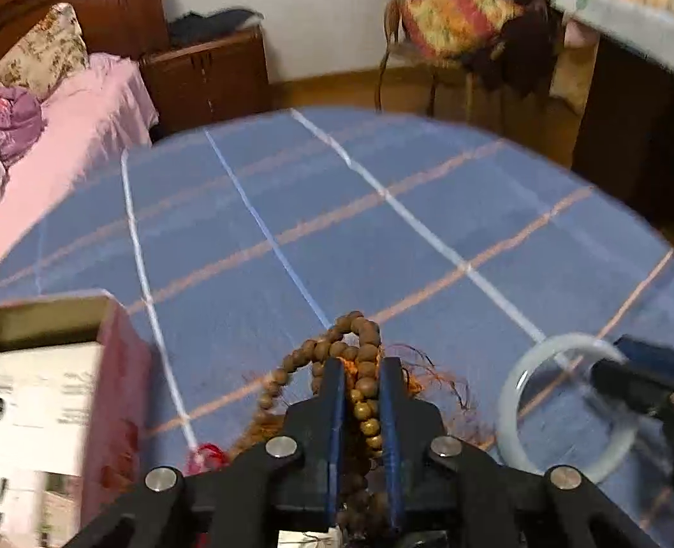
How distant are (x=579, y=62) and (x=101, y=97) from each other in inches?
89.96

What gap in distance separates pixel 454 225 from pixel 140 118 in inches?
53.81

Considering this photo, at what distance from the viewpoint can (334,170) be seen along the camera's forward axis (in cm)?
31.4

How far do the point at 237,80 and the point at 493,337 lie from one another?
5.383ft

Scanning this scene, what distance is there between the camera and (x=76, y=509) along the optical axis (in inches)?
3.96

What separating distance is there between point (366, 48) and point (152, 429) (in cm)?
224.0

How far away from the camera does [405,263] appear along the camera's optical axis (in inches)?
9.55

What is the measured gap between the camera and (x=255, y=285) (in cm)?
23.9

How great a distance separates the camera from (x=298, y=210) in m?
0.283

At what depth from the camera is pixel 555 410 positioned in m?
0.167

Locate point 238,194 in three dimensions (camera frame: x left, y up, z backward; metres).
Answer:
(0.078, 0.062, -0.299)

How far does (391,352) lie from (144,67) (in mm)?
1667

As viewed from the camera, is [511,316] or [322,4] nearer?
[511,316]

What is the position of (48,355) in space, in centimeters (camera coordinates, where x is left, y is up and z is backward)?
(18.6, -5.3, -19.8)

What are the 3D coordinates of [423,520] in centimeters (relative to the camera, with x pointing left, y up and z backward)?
(-1.5, -4.6, -6.1)

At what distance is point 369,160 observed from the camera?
319 millimetres

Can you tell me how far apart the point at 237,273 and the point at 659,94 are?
1108mm

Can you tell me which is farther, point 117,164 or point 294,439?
point 117,164

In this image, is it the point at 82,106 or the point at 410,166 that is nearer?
the point at 410,166

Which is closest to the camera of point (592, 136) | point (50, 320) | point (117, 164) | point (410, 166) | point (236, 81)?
point (50, 320)

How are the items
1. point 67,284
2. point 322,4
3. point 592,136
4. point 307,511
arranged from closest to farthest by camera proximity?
point 307,511, point 67,284, point 592,136, point 322,4

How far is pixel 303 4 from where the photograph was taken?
1676 millimetres

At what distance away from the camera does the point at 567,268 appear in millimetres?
224
